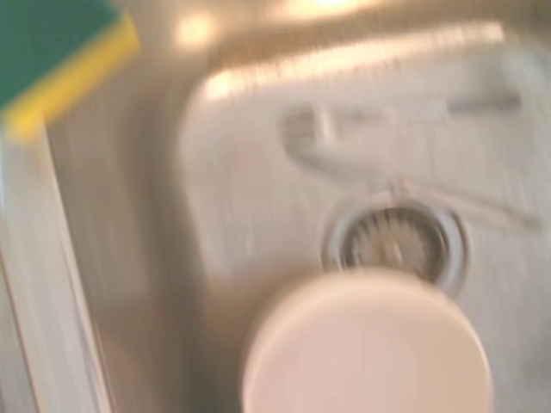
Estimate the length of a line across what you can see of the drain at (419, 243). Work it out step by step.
Actual size: about 10.8 cm
Edges: (337, 225), (466, 254)
Apparent size = sqrt((466 - 337)^2 + (254 - 225)^2) = 132 px
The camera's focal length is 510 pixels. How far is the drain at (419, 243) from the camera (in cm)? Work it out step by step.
Distance = focal length * actual size / apparent size = 510 * 10.8 / 132 = 41.7 cm
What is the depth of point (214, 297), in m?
0.413
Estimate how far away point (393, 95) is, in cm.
41.3
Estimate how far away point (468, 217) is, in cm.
41.9
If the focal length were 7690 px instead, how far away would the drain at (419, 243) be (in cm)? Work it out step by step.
Distance = focal length * actual size / apparent size = 7690 * 10.8 / 132 = 629.2 cm
